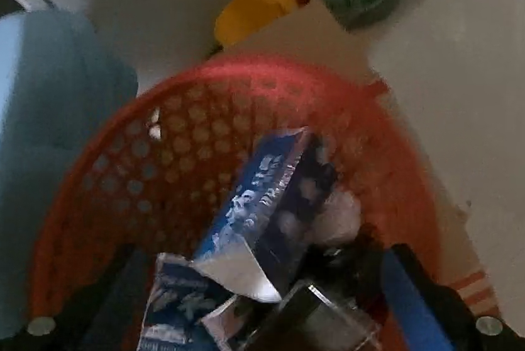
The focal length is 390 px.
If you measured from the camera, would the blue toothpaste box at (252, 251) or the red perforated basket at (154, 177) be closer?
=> the blue toothpaste box
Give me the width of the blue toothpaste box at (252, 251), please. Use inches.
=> around 1.8 in
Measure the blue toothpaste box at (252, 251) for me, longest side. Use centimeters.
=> around 9.5 cm
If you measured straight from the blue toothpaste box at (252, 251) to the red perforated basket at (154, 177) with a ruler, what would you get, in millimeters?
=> around 121 mm
